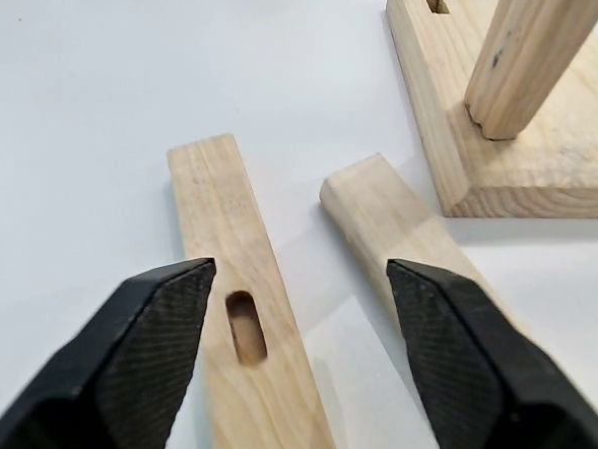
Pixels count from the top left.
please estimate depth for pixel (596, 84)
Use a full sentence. Pixel (596, 84) appears at a camera distance of 18.9 centimeters.
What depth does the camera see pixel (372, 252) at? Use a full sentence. The z-distance from the camera to pixel (372, 252) is 12.9 centimeters.
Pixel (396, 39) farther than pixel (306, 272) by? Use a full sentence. Depth-wise, pixel (396, 39) exceeds pixel (306, 272) by 11.5 centimeters.
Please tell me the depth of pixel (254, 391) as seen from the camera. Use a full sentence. The estimated depth of pixel (254, 391) from the camera is 9.7 centimeters.
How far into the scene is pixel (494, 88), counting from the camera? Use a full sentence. Pixel (494, 88) appears at a camera distance of 14.8 centimeters.
